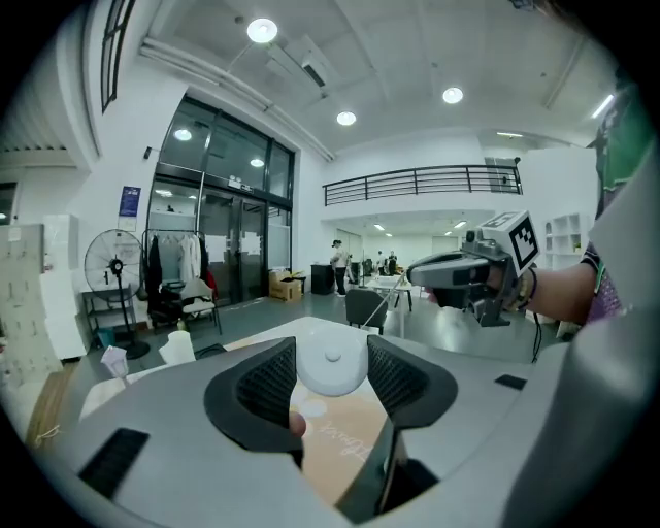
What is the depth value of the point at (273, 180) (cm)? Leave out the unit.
415.8

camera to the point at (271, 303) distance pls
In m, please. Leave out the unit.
3.559

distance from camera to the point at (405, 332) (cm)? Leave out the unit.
228.6

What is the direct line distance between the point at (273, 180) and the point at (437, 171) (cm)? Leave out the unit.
492.8

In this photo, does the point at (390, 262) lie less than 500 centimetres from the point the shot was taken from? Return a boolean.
false

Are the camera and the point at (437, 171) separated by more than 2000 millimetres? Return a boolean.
true

